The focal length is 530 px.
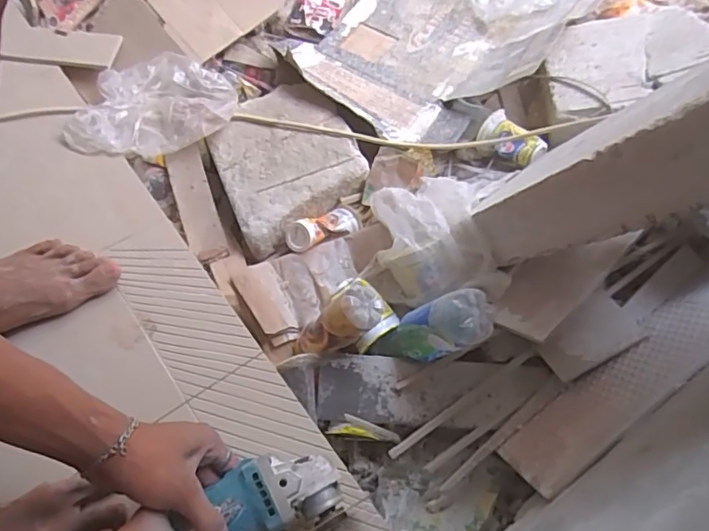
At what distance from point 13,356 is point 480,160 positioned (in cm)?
67.4

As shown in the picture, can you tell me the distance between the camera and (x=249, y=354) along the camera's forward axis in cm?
61.1

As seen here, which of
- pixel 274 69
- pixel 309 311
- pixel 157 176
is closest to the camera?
pixel 309 311

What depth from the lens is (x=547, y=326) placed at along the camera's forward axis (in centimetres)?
59.4

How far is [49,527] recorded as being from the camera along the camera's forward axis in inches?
18.71

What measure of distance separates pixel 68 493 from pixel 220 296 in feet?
0.862

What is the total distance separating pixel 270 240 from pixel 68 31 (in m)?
0.529

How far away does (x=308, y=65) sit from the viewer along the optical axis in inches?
33.98

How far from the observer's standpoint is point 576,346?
600 mm

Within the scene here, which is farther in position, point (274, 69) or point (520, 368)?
point (274, 69)

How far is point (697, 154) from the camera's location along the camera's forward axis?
0.355 metres

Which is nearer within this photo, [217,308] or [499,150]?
[217,308]

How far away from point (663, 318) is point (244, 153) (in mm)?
572

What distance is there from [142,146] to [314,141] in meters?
0.258

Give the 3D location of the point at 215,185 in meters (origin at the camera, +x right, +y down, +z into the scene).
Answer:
(-0.213, -0.122, 0.798)

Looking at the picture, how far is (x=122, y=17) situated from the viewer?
2.864 ft

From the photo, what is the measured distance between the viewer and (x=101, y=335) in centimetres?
60.3

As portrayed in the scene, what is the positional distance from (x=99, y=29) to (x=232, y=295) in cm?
56.1

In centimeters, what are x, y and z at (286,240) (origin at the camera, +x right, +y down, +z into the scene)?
(-9.5, -3.5, 72.5)

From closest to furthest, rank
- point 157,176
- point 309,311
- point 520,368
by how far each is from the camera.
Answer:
point 520,368
point 309,311
point 157,176

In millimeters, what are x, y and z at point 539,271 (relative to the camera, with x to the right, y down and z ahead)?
(231, 7, 675)

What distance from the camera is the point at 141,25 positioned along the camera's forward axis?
0.864 m

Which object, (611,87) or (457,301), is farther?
(611,87)
